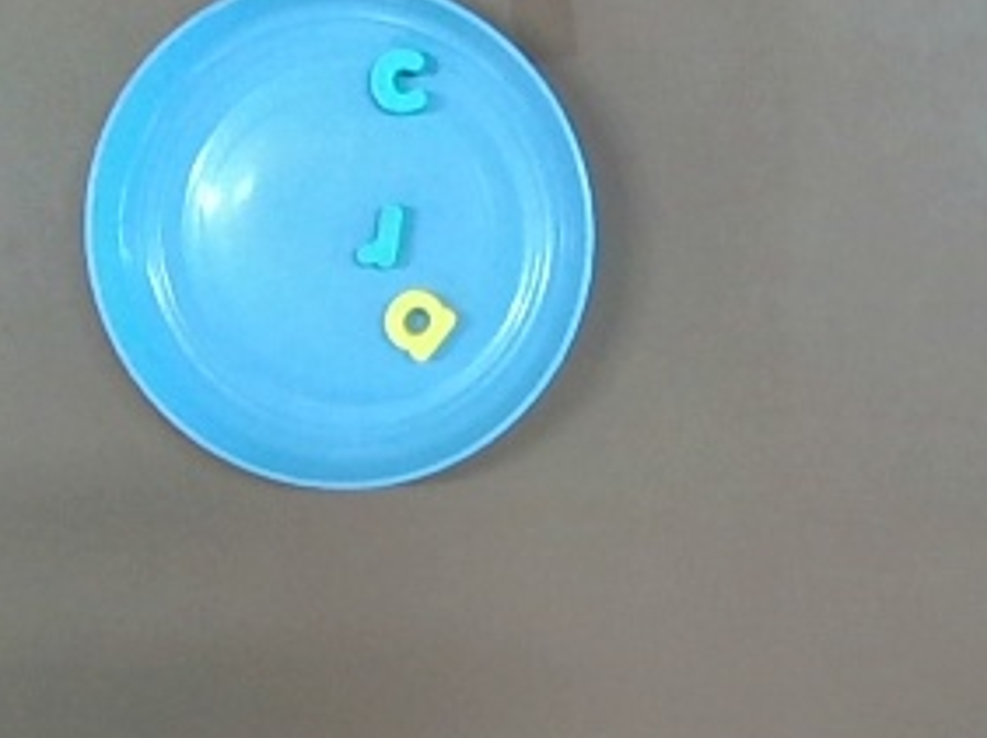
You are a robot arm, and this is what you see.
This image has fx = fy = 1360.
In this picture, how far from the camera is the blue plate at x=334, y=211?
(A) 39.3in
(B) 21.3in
B
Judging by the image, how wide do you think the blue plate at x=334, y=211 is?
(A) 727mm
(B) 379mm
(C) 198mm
C
